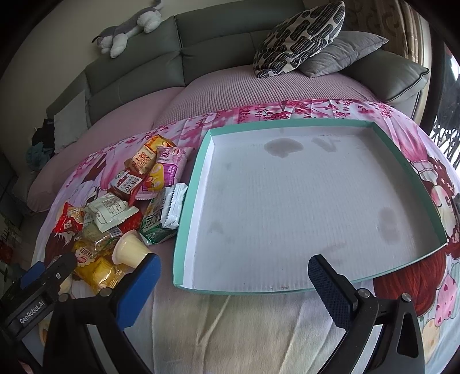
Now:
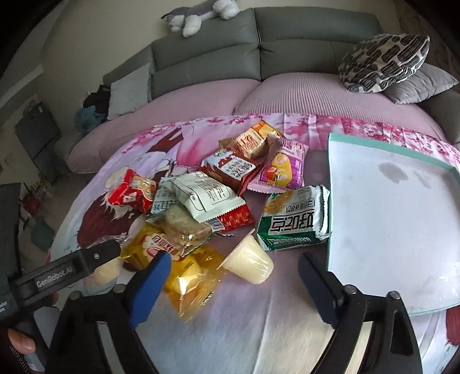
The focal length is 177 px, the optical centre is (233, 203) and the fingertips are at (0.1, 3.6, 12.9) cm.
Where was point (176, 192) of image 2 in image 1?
[91, 214]
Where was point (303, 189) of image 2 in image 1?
[163, 190]
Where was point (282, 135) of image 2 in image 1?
[172, 143]
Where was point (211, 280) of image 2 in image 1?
[116, 273]
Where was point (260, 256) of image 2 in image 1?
[138, 249]
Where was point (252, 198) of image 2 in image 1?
[146, 205]
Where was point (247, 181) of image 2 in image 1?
[134, 194]
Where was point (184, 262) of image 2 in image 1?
[97, 262]
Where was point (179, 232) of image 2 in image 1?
[91, 241]
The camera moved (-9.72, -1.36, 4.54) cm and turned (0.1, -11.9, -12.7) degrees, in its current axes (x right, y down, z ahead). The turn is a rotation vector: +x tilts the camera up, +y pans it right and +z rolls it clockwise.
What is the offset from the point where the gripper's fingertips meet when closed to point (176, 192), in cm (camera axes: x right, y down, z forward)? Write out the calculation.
Same point in image 1: (91, 214)
Lens distortion: too large to triangulate
Depth by eye ≈ 18.7 cm
Right of the camera ≈ -6.2 cm
Down from the camera ≈ -1.1 cm
From the fingertips = (right, down, depth) - fingertips = (-6.2, -1.1, 18.7) - (0.1, 3.6, 12.9) = (-6.3, -4.7, 5.8) cm
Is that point where the fingertips would close? no
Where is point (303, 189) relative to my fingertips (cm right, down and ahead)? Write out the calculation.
Same point in image 1: (163, 190)
Lens distortion: too large to triangulate
Depth by eye ≈ 15.1 cm
Right of the camera ≈ 6.3 cm
Down from the camera ≈ -1.3 cm
From the fingertips = (right, down, depth) - fingertips = (6.3, -1.3, 15.1) - (0.1, 3.6, 12.9) = (6.2, -4.9, 2.2) cm
Is that point where the fingertips would close? no
